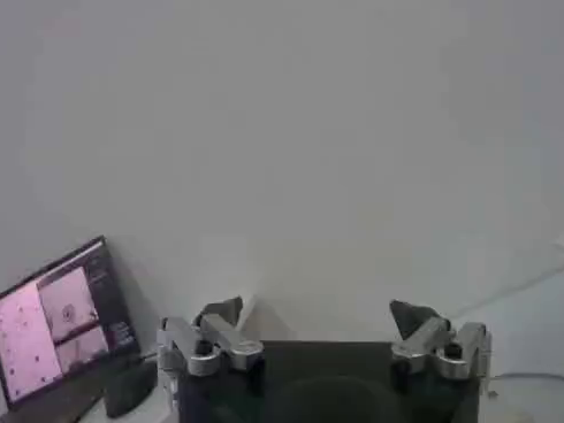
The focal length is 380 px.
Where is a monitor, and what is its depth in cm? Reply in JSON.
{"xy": [60, 328], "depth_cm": 82.1}
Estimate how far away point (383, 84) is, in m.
0.64
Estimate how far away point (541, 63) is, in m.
0.59
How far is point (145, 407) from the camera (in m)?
0.49
